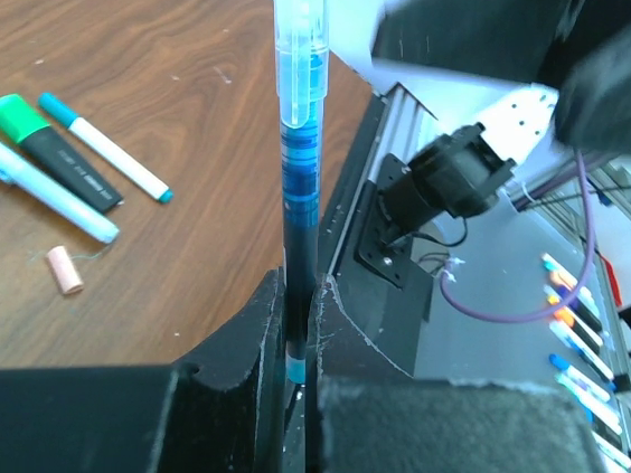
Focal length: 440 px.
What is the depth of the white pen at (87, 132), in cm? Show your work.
True size ~ 12.2 cm
Endpoints: (42, 96), (170, 199)
Apparent size = sqrt((170 - 42)**2 + (199 - 96)**2) = 164 px
Depth = focal length * true size / apparent size = 440 * 12.2 / 164 = 32.7 cm
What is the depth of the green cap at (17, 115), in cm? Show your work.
True size ~ 2.5 cm
Endpoints: (3, 130), (28, 105)
Apparent size = sqrt((28 - 3)**2 + (130 - 105)**2) = 35 px
Depth = focal length * true size / apparent size = 440 * 2.5 / 35 = 31.4 cm
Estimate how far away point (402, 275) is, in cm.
48.7
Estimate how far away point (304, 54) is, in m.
0.086
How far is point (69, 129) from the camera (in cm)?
33.8
